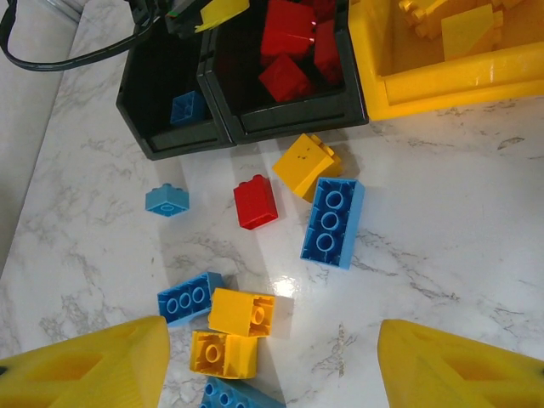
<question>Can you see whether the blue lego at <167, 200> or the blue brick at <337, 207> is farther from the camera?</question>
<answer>The blue lego, by depth.</answer>
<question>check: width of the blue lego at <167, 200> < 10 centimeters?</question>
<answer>yes</answer>
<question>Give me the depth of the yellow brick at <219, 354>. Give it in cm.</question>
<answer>Approximately 26.2 centimeters.</answer>
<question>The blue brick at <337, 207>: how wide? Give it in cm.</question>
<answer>Probably around 3.5 centimeters.</answer>
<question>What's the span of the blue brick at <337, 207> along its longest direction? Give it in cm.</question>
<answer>My estimate is 6.4 centimeters.</answer>
